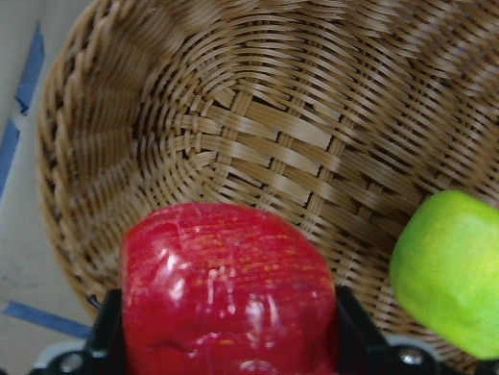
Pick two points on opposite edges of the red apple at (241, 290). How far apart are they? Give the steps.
Physical size ≈ 6.8 cm
Endpoints: (122, 290), (334, 290)
Size in the image = 334 − 122 = 212 px
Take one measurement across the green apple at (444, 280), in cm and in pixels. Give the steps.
Physical size ≈ 7.3 cm
Endpoints: (444, 191), (444, 339)
Size in the image = 339 − 191 = 148 px
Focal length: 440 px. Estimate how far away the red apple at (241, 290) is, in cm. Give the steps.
Distance from the camera = focal length × physical size / size in the image = 440 × 6.8 / 212 = 14.1 cm
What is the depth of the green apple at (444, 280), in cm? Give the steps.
Distance from the camera = focal length × physical size / size in the image = 440 × 7.3 / 148 = 21.7 cm
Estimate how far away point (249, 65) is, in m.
0.254
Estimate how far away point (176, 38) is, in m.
0.245
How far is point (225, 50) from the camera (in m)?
0.253
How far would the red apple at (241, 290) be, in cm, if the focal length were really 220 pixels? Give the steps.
Distance from the camera = focal length × physical size / size in the image = 220 × 6.8 / 212 = 7.1 cm
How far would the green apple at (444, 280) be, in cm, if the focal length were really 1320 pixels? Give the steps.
Distance from the camera = focal length × physical size / size in the image = 1320 × 7.3 / 148 = 65.1 cm
